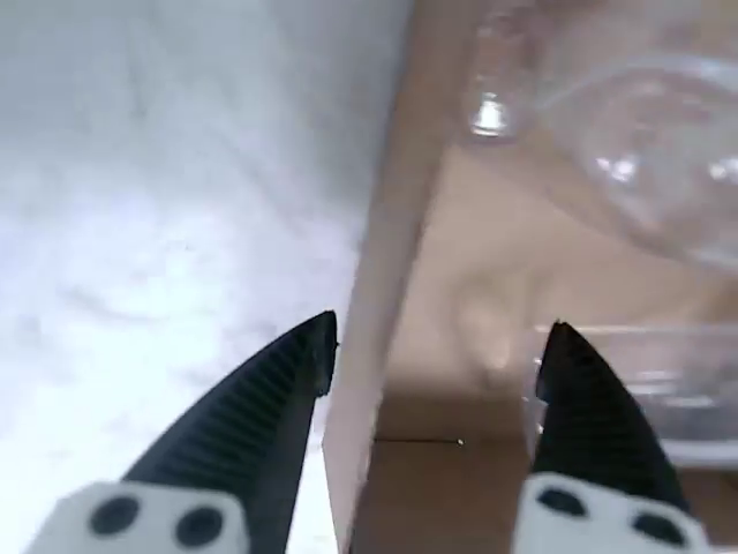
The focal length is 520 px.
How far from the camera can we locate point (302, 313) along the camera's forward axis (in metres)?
0.17

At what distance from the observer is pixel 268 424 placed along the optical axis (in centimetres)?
9.8

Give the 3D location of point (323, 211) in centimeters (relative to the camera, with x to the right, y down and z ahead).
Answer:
(-1.7, -2.0, 15.9)

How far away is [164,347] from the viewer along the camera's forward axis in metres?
0.17

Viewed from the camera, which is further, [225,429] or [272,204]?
[272,204]

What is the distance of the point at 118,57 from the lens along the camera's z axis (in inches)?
5.24

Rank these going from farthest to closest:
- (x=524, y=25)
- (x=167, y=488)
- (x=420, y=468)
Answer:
(x=420, y=468)
(x=524, y=25)
(x=167, y=488)

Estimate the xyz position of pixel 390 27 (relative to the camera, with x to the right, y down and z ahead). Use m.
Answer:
(0.003, -0.071, 0.147)

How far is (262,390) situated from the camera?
10.5 cm

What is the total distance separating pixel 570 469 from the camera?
0.09 m

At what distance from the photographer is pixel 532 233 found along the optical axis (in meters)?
0.18

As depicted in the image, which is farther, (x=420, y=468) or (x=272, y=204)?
(x=420, y=468)

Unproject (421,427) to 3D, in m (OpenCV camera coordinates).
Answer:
(0.017, 0.060, 0.210)

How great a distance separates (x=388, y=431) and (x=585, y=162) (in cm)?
12.4

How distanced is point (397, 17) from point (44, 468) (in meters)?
0.18

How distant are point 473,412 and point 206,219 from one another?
0.421 ft

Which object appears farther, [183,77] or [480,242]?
[480,242]

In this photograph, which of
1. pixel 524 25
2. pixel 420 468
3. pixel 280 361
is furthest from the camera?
pixel 420 468

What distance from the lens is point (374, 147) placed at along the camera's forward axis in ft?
0.52

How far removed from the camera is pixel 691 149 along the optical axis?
18.0 centimetres

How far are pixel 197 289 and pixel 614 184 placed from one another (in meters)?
0.14

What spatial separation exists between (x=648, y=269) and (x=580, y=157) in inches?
2.19

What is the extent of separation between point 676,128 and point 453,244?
8.4 cm
